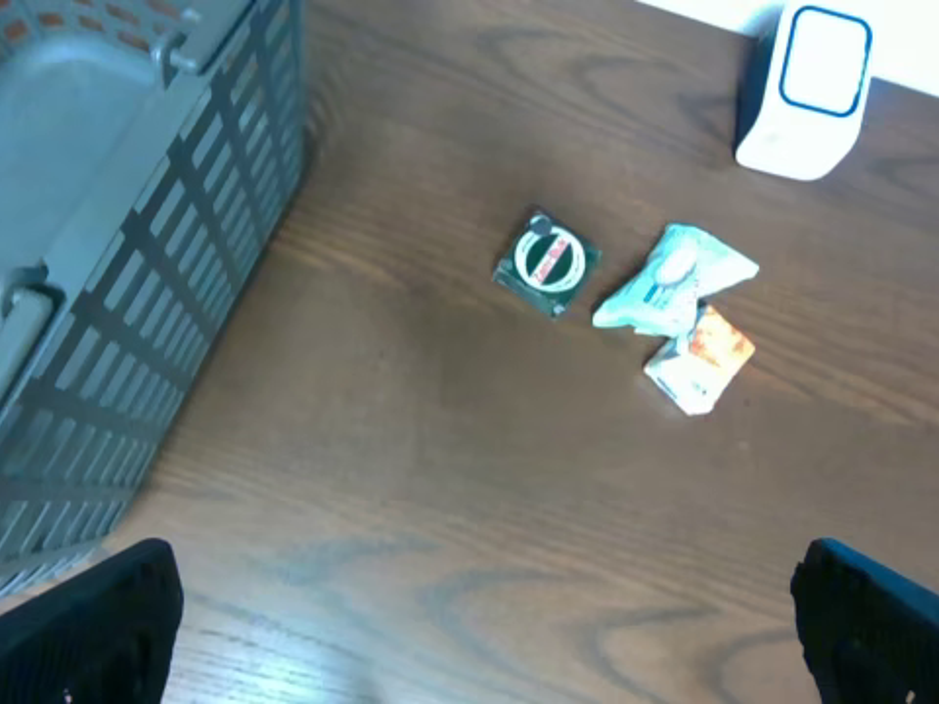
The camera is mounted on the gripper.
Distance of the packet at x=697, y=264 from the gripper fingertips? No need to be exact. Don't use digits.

Four hundred forty-five millimetres

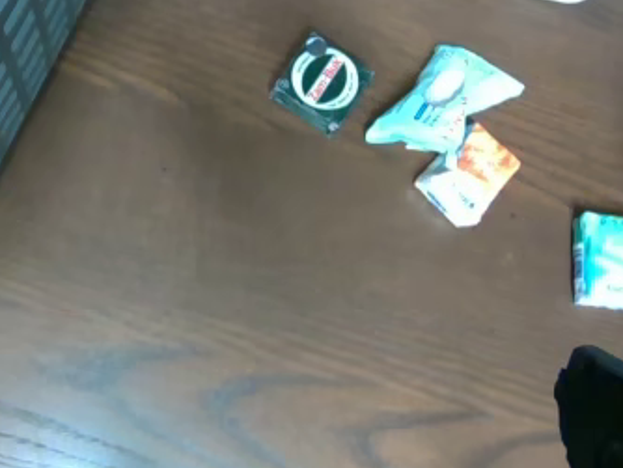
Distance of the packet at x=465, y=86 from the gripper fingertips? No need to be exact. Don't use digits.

Four hundred forty-five millimetres

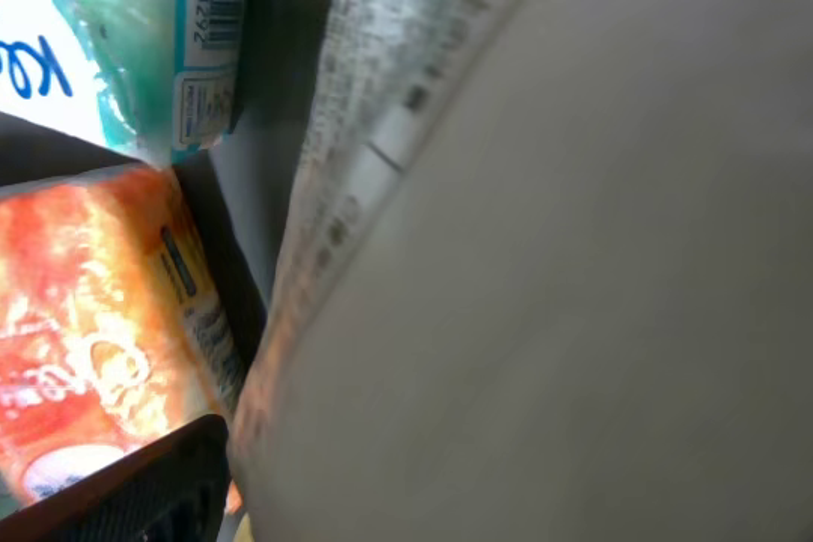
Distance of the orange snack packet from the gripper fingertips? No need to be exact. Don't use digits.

Sixty-six millimetres

